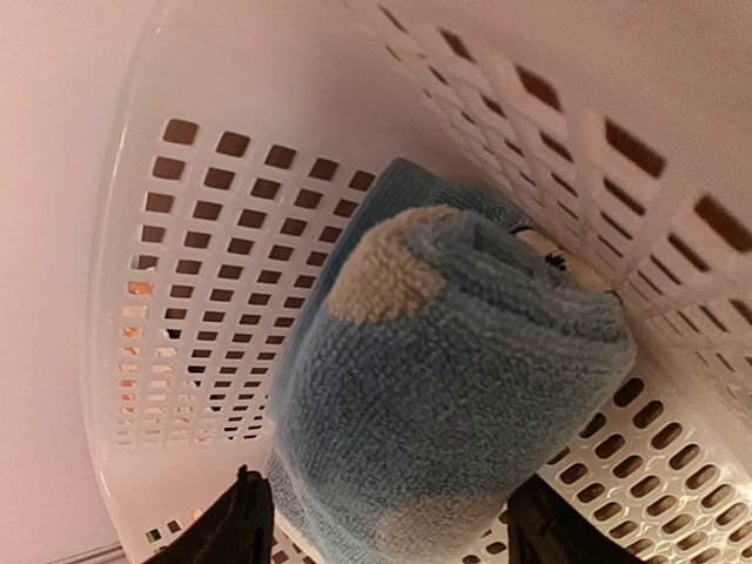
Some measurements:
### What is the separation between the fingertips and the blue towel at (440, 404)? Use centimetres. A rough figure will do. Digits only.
3

